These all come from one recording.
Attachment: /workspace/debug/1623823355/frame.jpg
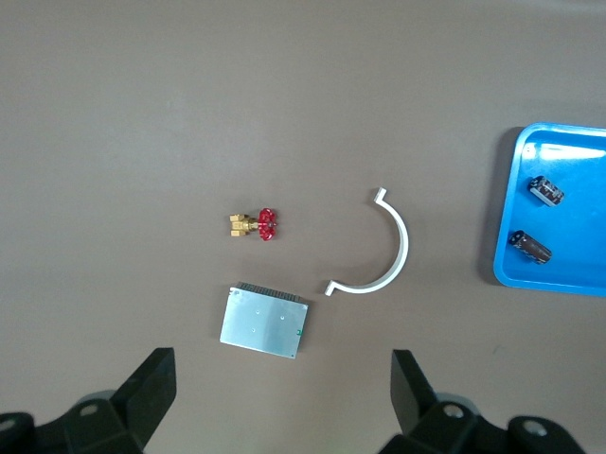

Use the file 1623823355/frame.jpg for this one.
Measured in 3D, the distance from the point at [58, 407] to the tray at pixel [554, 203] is 93.9cm.
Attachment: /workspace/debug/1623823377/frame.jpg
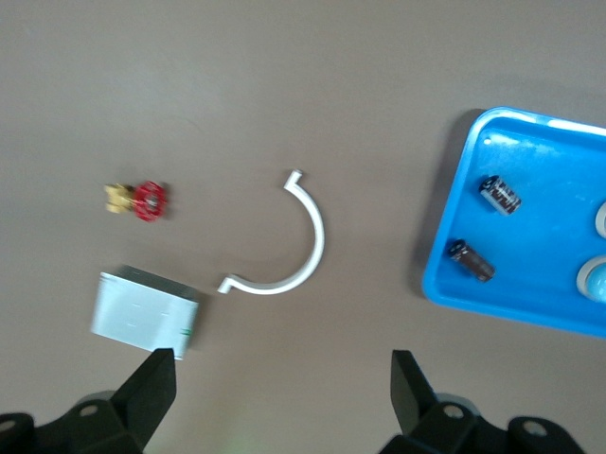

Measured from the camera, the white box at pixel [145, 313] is 50.6cm away.
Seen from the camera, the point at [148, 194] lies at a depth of 46.2cm.
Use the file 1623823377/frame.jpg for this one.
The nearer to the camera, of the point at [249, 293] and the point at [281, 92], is the point at [281, 92].
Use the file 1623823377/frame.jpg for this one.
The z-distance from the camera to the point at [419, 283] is 52.4cm.
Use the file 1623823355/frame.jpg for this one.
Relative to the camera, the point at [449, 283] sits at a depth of 62.9cm.
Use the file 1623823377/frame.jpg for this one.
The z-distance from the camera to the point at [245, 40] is 44.6cm.
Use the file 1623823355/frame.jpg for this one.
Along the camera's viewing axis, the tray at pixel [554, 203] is 58.1cm out.
